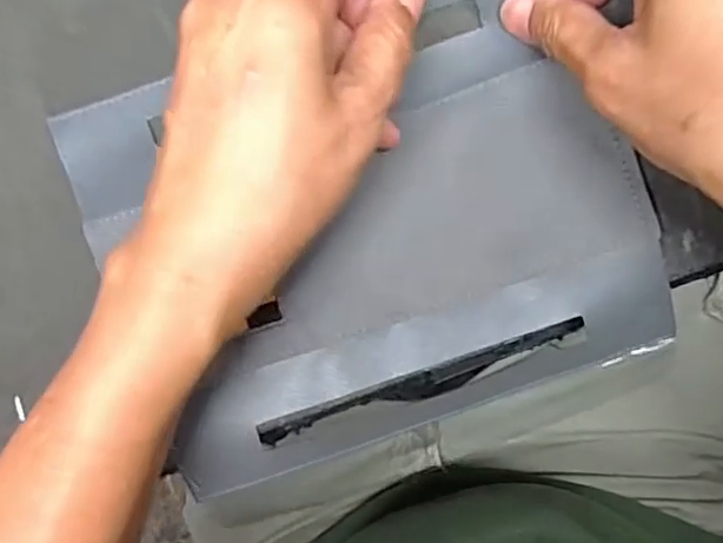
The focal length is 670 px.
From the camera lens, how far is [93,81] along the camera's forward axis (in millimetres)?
293

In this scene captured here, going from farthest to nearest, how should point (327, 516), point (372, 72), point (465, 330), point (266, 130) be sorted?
point (327, 516), point (465, 330), point (372, 72), point (266, 130)

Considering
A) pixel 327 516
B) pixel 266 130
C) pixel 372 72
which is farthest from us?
pixel 327 516

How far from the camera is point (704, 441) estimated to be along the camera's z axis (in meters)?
0.43

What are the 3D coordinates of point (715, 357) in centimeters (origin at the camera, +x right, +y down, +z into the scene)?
(24.2, 6.0, 45.4)

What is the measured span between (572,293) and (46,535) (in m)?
0.21

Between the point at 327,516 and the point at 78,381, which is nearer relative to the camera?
the point at 78,381

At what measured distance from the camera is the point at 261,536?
48.4 centimetres

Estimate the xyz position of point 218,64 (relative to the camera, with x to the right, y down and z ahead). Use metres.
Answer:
(-0.044, -0.063, 0.212)

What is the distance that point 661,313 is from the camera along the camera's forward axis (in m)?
0.28

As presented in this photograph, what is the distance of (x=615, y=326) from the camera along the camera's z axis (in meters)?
0.28

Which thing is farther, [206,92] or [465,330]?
[465,330]

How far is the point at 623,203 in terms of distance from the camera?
0.881ft

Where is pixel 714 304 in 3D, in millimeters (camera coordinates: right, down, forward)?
(236, 23, 447)

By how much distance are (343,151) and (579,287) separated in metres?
0.12

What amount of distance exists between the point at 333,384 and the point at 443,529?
0.12 meters

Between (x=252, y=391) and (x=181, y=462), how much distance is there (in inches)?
1.79

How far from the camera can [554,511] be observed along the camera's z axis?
13.23 inches

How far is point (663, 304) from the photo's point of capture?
0.27 meters

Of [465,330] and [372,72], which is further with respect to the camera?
[465,330]

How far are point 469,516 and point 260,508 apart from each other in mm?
198

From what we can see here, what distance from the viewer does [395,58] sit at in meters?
0.24

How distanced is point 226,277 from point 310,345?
79 mm
